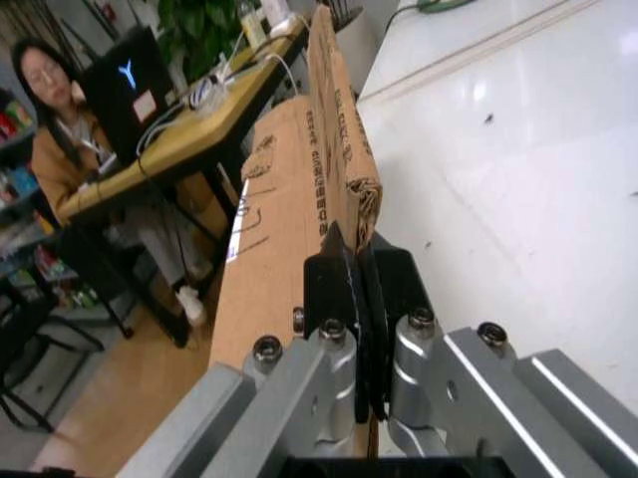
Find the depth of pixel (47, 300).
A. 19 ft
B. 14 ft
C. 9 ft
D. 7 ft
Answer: D
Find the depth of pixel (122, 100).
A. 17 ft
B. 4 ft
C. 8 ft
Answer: B
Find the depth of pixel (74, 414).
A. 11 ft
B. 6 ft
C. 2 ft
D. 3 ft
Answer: B
